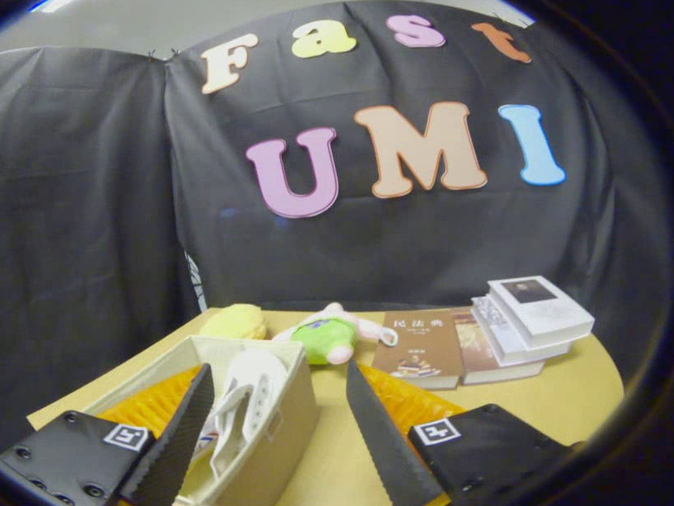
The camera is separated from pixel (185, 153) by 33.3 inches.
Depth comparison of pixel (485, 228) and pixel (282, 275): the farther is pixel (282, 275).
The segment joining pixel (185, 153) and pixel (282, 275) has a length of 25.7 inches.
The image puts pixel (358, 203) at a depth of 31.9 inches.
The distance between the lens and pixel (379, 264) is 33.1 inches.
The image puts pixel (457, 251) at a depth of 30.8 inches.
